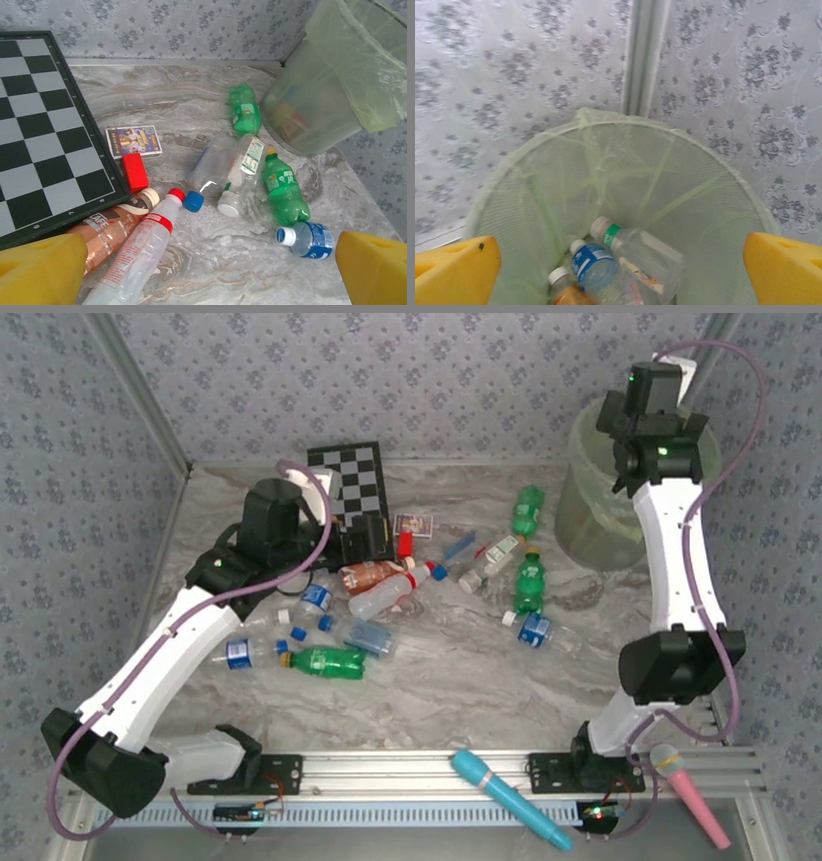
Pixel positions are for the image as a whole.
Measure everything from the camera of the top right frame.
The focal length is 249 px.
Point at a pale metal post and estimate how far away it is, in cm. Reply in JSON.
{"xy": [644, 51], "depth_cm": 39.8}
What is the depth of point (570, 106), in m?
0.438
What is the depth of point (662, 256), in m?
0.369
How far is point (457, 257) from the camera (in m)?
0.073
